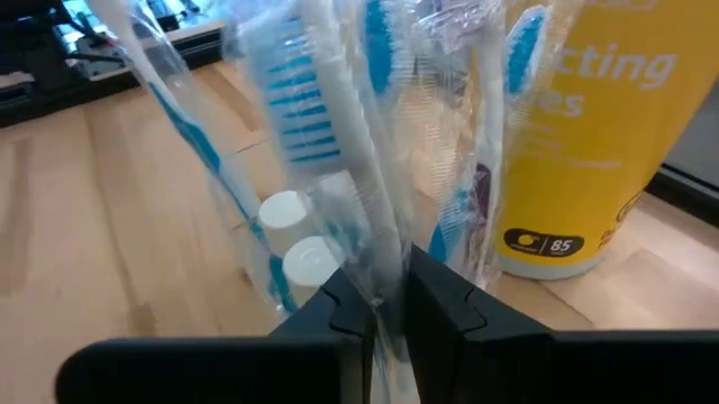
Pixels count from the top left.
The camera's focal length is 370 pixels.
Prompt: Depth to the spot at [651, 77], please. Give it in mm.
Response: 129 millimeters

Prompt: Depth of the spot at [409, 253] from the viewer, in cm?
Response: 9.3 centimeters

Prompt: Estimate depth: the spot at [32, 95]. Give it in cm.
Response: 41.7 centimeters

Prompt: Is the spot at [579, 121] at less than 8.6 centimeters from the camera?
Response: No

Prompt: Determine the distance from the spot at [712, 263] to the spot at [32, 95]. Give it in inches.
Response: 25.5 inches

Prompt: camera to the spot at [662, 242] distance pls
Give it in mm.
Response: 238 millimeters

